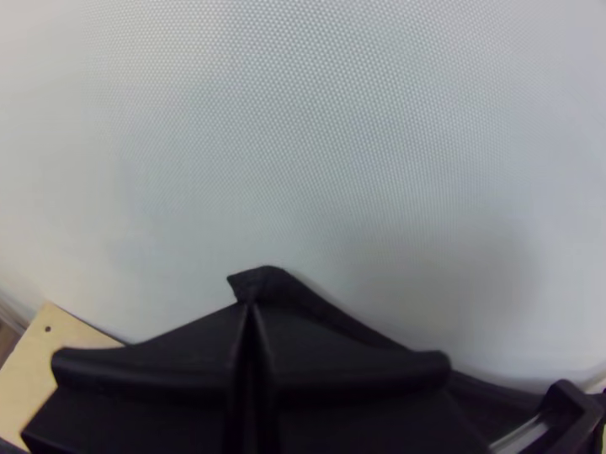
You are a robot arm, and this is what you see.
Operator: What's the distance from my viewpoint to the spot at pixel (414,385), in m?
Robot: 0.042
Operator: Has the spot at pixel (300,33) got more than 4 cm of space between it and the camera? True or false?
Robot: true
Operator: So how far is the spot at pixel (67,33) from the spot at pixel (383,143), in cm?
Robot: 12.3
